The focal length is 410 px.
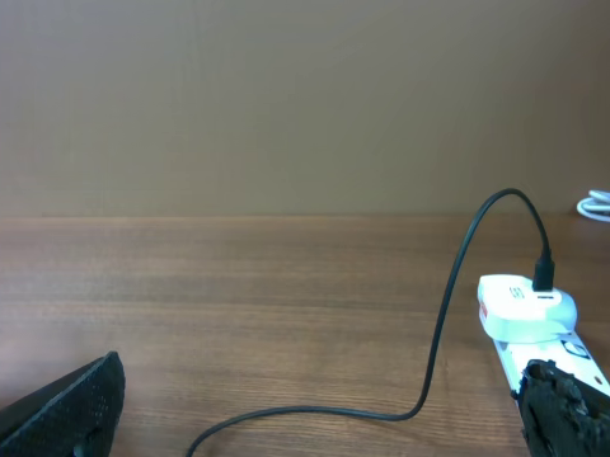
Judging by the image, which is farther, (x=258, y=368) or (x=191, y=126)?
(x=191, y=126)

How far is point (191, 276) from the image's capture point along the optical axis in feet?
1.652

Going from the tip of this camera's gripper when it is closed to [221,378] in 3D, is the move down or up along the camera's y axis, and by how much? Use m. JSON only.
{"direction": "down", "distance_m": 0.091}

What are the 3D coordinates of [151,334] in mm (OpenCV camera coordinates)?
(-149, 104, 410)

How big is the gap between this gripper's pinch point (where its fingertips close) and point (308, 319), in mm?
322

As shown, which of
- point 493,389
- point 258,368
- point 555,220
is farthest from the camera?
point 555,220

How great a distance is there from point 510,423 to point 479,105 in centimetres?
41.4

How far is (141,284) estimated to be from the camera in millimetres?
493

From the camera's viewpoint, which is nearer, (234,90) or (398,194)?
(234,90)

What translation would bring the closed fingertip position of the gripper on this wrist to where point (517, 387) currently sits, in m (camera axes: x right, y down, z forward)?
(0.158, 0.087, 0.211)

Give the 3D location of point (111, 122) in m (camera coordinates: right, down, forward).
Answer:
(-0.289, -0.159, 0.625)

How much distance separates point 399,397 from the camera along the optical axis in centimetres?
31.5

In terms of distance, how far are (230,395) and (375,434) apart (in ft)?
0.387

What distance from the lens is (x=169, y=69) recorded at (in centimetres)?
58.0

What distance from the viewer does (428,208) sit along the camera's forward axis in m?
0.623

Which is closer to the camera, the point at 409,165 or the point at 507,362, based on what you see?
the point at 507,362

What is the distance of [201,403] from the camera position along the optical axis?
1.073 ft

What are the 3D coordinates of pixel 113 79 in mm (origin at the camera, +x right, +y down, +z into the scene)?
(-272, -213, 595)

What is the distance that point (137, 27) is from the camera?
559mm

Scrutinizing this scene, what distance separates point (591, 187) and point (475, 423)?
0.458 meters

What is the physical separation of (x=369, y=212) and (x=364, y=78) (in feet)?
0.653

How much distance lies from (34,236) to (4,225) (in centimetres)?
9.8

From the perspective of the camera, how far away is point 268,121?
594 millimetres

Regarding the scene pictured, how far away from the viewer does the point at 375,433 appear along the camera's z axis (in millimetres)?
290

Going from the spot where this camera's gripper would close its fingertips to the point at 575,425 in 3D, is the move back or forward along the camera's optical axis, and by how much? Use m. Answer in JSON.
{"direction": "back", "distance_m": 0.022}

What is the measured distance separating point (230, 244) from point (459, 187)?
34.3cm

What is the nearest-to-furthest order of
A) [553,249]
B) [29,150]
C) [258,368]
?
[258,368] → [553,249] → [29,150]
